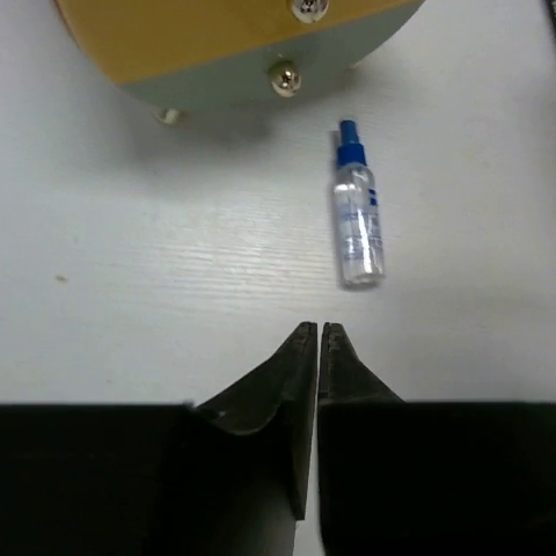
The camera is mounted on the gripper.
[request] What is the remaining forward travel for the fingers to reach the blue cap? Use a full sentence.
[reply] The gripper's remaining advance to be level with the blue cap is 22.1 cm.
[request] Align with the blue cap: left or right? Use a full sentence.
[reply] To center on the blue cap, the arm must translate right.
